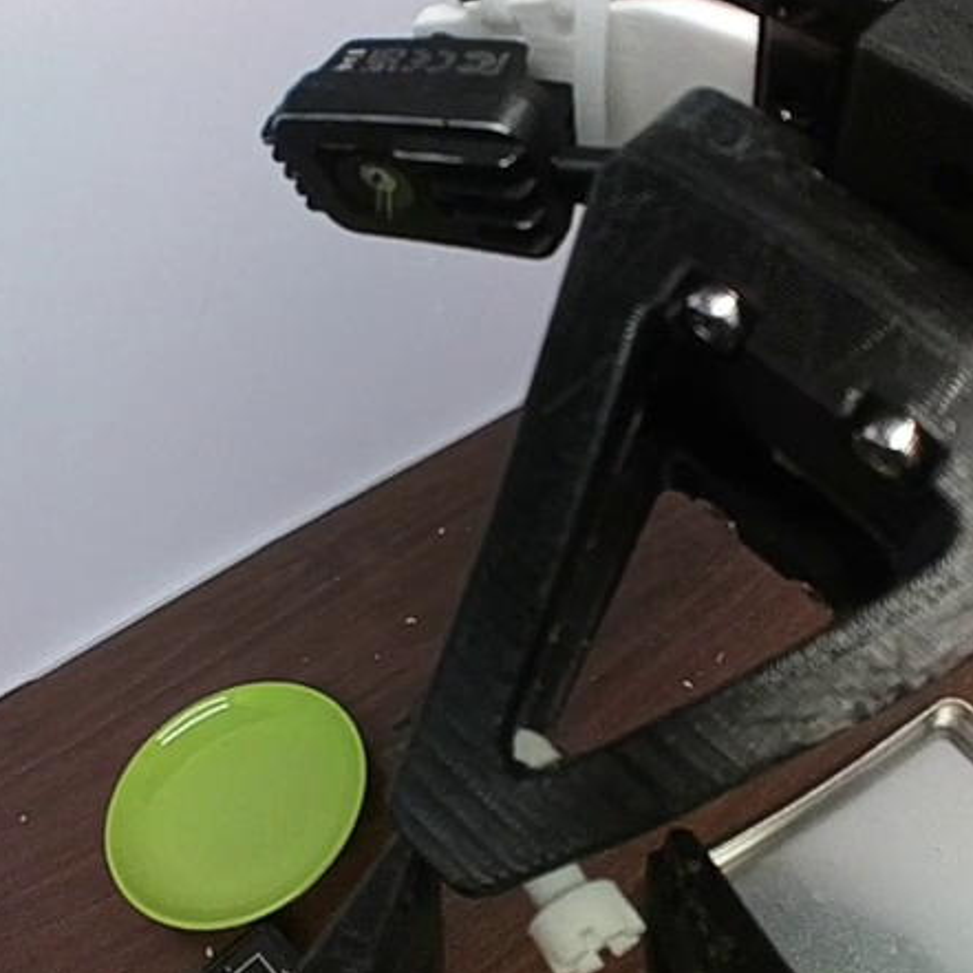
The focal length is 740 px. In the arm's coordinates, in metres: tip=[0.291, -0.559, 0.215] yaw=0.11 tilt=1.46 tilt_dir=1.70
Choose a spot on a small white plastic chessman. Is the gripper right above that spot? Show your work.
Small white plastic chessman: pixel (583, 921)
Going straight down, the gripper lands at: (544, 865)
Offset right in the image ≈ 0.007 m
Offset up in the image ≈ -0.017 m
Image right, in the arm's axes = (cos(yaw), sin(yaw)) = (cos(0.11), sin(0.11)) = (0.994, 0.110)
Image up, in the arm's axes = (-sin(yaw), cos(yaw)) = (-0.110, 0.994)
Move = offset right × image right + offset up × image up = 0.007 × (0.994, 0.110) + (-0.017) × (-0.110, 0.994) = (0.009, -0.016) m
Target = tip + move = (0.291, -0.559) + (0.009, -0.016) = (0.300, -0.575) m
Distance to move = √(0.009² + (-0.016)²) = 0.018 m
Lined up (within 0.02 m)? 0.018 < 0.02, so yes
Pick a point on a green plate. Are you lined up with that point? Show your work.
Green plate: pixel (234, 808)
Going straight down, the gripper lands at: (544, 865)
Offset right in the image ≈ -0.192 m
Offset up in the image ≈ 0.144 m
Image right, in the arm's axes = (cos(yaw), sin(yaw)) = (cos(0.11), sin(0.11)) = (0.994, 0.110)
Image up, in the arm's axes = (-sin(yaw), cos(yaw)) = (-0.110, 0.994)
Move = offset right × image right + offset up × image up = -0.192 × (0.994, 0.110) + 0.144 × (-0.110, 0.994) = (-0.207, 0.122) m
Target = tip + move = (0.291, -0.559) + (-0.207, 0.122) = (0.084, -0.437) m
Distance to move = √((-0.207)² + 0.122²) = 0.240 m
Lined up (within 0.02 m)? 0.240 ≥ 0.02, so no
